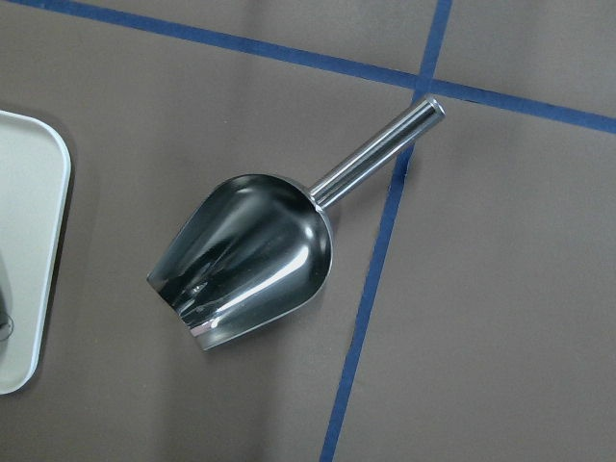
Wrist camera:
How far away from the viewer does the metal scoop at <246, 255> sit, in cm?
30.8 centimeters
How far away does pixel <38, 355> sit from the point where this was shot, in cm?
35.7 centimeters
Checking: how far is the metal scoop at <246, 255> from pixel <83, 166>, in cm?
14.9 centimeters
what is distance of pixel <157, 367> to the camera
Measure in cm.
35.2 centimeters
